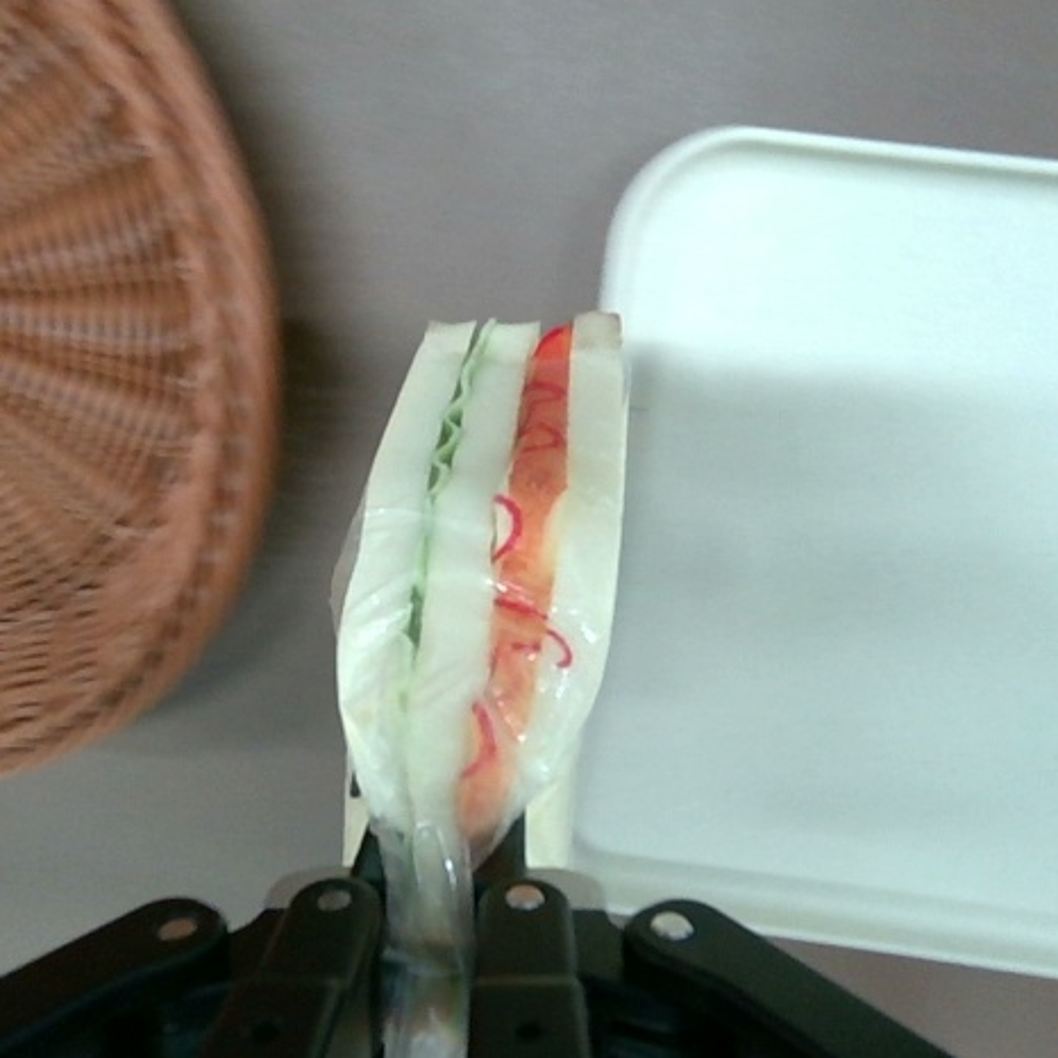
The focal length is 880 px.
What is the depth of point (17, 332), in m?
0.270
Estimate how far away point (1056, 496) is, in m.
0.268
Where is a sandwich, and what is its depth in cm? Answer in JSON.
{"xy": [480, 591], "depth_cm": 13.5}
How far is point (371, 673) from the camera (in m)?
0.132
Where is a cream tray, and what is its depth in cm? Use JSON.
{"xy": [925, 511], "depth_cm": 27.3}
